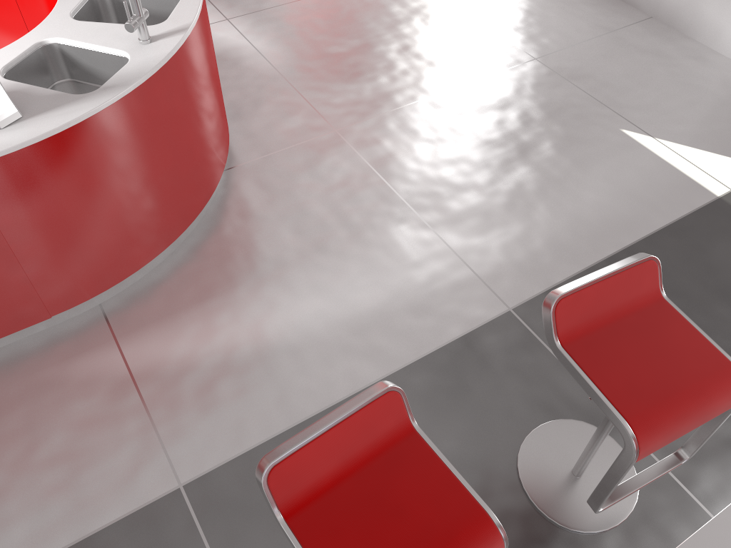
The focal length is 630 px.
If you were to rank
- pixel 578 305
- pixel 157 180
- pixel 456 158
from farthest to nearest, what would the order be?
pixel 456 158 → pixel 157 180 → pixel 578 305

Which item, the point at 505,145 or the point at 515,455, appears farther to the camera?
the point at 505,145

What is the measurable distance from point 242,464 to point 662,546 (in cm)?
145

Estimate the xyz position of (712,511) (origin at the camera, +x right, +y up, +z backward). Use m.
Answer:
(1.19, -0.82, -2.17)

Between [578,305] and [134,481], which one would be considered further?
[134,481]

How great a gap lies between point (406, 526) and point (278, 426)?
41.5 inches

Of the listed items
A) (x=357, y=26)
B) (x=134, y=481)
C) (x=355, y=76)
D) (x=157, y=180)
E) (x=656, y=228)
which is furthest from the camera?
(x=357, y=26)

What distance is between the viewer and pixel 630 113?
3.72m

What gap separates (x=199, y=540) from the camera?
2089 mm

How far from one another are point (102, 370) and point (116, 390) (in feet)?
0.39

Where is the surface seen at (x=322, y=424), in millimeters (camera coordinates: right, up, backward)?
(-98, -341, -1437)

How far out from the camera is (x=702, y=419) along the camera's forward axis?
1.65 meters

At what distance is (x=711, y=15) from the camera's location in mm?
4140

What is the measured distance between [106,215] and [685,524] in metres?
2.37

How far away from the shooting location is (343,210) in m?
3.15

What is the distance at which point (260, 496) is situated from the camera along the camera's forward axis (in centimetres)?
219

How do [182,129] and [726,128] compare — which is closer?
[182,129]

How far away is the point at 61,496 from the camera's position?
7.15 feet

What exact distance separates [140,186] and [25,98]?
0.51 metres

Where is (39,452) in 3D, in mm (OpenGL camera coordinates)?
(-1175, -645, -2283)

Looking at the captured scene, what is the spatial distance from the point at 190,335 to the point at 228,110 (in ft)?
5.26

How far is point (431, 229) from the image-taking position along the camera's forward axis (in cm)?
306

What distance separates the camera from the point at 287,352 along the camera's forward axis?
2582mm
